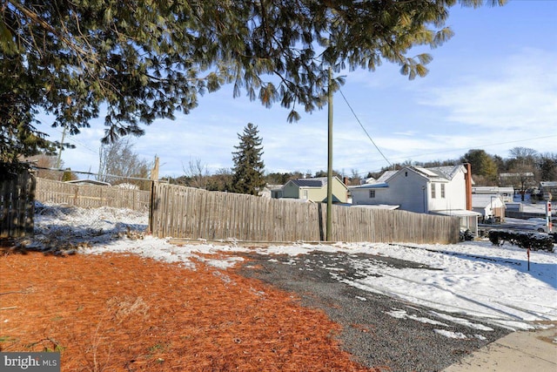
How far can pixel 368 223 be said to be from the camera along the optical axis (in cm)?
1527

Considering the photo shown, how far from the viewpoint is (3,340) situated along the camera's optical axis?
9.49 feet

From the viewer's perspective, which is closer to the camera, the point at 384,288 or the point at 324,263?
the point at 384,288

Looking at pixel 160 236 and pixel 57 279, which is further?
pixel 160 236

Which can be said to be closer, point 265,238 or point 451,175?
point 265,238

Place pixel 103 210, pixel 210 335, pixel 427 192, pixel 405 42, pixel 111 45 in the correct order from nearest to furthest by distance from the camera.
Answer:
pixel 210 335, pixel 405 42, pixel 111 45, pixel 103 210, pixel 427 192

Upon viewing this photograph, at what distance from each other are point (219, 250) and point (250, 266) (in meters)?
2.13

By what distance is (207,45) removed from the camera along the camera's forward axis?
4.59 meters

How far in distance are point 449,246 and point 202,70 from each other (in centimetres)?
1649

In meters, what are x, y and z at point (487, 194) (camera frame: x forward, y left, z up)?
(49.00, -32.31, -1.34)

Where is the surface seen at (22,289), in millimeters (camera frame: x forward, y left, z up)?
(4398, 3551, -1435)

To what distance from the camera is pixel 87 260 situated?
6621 millimetres

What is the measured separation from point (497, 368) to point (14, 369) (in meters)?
4.28

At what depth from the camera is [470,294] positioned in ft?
19.8

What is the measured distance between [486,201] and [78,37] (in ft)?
166

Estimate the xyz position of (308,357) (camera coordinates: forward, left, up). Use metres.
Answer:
(2.96, -0.28, -1.60)

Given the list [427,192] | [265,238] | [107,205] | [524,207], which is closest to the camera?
[265,238]

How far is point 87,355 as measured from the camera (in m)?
2.69

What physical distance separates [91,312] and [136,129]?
15.4 feet

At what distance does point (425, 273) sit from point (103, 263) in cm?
732

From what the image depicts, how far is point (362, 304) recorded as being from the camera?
4.90m

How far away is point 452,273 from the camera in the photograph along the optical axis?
314 inches

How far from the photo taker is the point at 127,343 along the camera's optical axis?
116 inches
